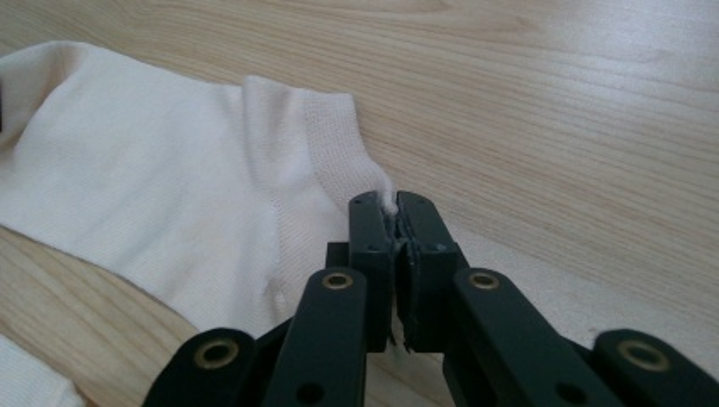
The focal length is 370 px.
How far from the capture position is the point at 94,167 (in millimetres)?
138

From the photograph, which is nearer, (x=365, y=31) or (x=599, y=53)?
(x=599, y=53)

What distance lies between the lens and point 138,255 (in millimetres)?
123

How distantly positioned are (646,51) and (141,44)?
0.21m

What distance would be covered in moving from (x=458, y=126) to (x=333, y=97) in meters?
0.05

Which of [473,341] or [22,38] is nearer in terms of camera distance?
[473,341]

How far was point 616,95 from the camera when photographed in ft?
0.42

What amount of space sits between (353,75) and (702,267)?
0.13 meters

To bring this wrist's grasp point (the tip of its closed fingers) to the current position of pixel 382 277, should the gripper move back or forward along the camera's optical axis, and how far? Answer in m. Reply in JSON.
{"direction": "back", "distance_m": 0.038}

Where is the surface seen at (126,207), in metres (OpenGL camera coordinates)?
(-0.082, -0.002, -0.129)

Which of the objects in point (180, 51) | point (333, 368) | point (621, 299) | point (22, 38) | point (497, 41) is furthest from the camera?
point (22, 38)

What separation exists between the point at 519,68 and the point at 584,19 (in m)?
0.04

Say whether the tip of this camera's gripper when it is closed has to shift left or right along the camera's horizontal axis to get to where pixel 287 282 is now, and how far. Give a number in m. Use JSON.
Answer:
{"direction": "left", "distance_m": 0.029}

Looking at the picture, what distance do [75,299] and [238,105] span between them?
0.283 ft

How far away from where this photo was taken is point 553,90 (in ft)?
0.43

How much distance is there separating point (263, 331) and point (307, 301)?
39 millimetres

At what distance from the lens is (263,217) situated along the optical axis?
11.7 centimetres

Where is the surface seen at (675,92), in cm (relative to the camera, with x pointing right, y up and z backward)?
(10.9, 3.8, -12.6)

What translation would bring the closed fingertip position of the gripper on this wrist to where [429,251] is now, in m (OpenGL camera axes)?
(0.005, -0.003, 0.041)

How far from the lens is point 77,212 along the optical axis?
0.13 meters

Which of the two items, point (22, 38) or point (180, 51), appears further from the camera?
point (22, 38)

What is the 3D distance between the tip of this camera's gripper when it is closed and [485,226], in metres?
0.03

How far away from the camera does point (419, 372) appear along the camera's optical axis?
0.10 m

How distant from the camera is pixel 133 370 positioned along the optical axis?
10.8cm

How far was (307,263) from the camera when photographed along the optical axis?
10.8 cm

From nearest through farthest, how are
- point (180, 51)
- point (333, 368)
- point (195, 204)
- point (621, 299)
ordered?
point (333, 368) < point (621, 299) < point (195, 204) < point (180, 51)

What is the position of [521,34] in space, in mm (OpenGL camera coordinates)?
(65, 67, -146)
